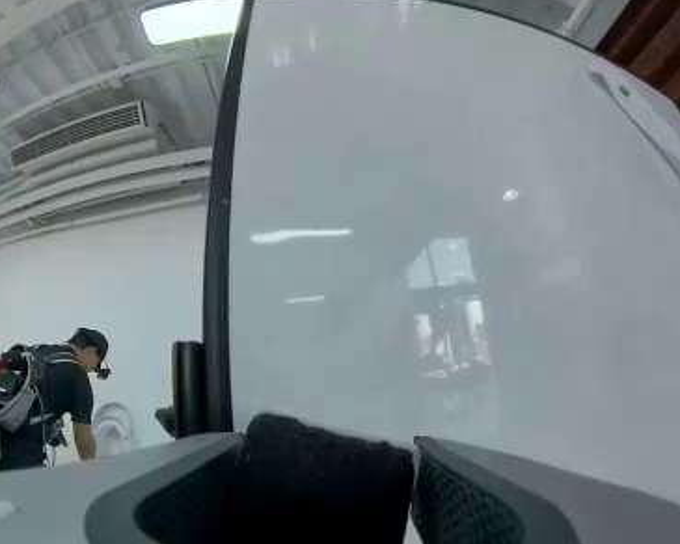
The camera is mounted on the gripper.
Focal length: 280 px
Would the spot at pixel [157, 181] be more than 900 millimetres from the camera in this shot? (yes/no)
yes
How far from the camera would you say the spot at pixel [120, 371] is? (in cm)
roughly 169.7 centimetres
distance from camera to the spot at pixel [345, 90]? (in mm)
roughly 286 millimetres
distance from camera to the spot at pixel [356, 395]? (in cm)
roughly 18.3 centimetres
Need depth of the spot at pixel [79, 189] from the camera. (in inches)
roughly 69.0 inches
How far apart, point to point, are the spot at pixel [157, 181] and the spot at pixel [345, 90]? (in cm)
roughly 219.1 centimetres
